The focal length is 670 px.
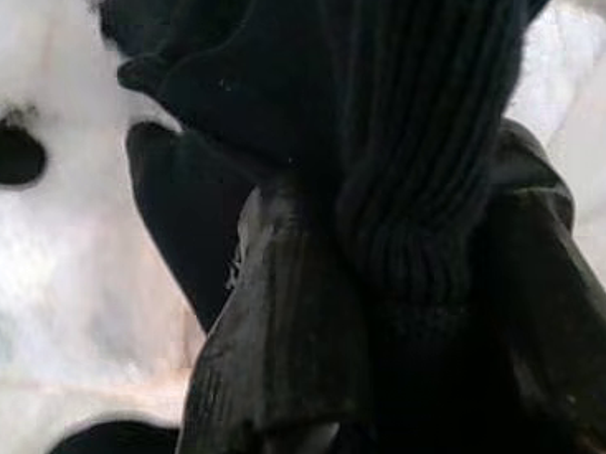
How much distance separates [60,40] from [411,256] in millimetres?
766

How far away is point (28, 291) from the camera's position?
772 millimetres

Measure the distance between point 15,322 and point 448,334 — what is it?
2.612 feet

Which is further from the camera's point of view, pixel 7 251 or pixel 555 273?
pixel 7 251

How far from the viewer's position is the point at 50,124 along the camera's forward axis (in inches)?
29.43

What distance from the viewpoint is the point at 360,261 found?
0.213 ft

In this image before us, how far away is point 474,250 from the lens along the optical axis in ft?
0.225

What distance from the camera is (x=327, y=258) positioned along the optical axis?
6.4 centimetres

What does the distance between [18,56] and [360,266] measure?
30.17 inches

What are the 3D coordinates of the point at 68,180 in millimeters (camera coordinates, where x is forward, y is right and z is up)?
(768, -272, 54)

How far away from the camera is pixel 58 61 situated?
0.743 meters

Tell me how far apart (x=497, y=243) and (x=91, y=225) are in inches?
30.11

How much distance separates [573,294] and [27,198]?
30.45 inches

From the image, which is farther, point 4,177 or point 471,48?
point 4,177

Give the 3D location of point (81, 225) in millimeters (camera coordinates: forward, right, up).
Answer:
(780, -260, 2)

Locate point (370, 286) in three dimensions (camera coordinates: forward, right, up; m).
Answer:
(0.065, 0.006, -0.006)

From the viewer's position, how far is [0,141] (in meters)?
0.711

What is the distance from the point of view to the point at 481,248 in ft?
0.224

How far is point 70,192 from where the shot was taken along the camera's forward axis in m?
0.771

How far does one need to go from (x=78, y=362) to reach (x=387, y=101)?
31.87 inches

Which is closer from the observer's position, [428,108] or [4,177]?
[428,108]
